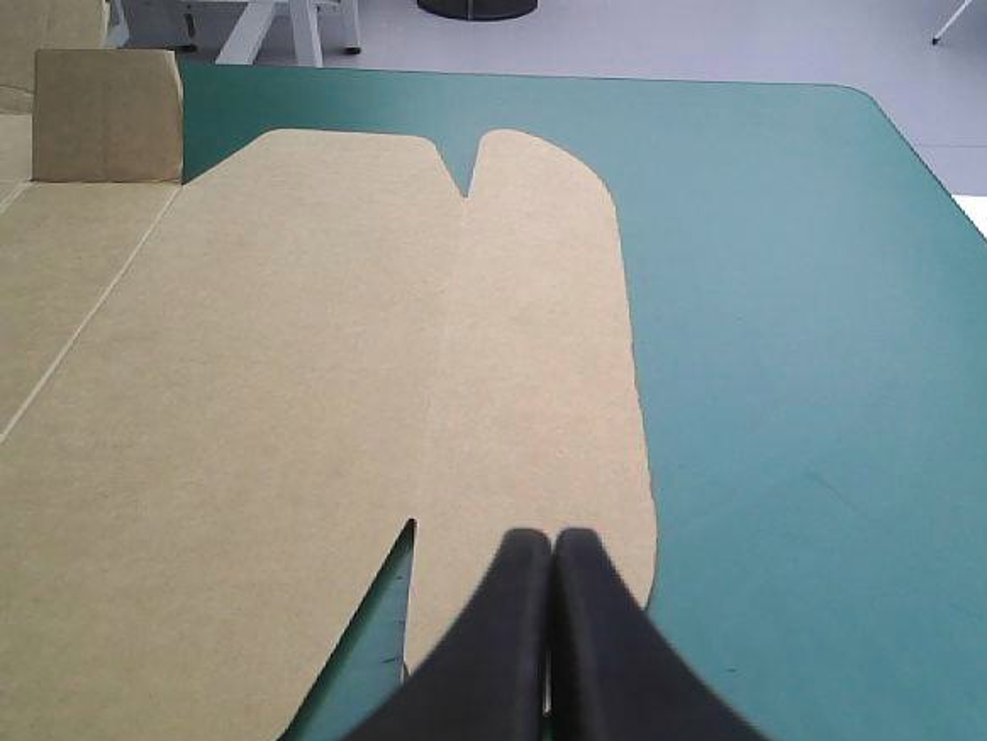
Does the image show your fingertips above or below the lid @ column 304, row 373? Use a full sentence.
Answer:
In the image, the fingertips are below the lid @ column 304, row 373.
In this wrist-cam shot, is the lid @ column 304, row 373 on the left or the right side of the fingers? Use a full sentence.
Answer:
Relative to the end effector, the lid @ column 304, row 373 falls on the left.
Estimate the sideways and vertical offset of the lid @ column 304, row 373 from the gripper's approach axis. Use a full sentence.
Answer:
The alignment correction needed for the lid @ column 304, row 373 in gripper coordinates is 11.8 cm left and 7.5 cm down.
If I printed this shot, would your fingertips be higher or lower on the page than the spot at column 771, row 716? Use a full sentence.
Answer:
The fingertips are higher in the shot.
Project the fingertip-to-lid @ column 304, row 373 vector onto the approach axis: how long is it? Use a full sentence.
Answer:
Counting only the direction the gripper points, the lid @ column 304, row 373 is ahead of the jaw tips by 28.0 cm.
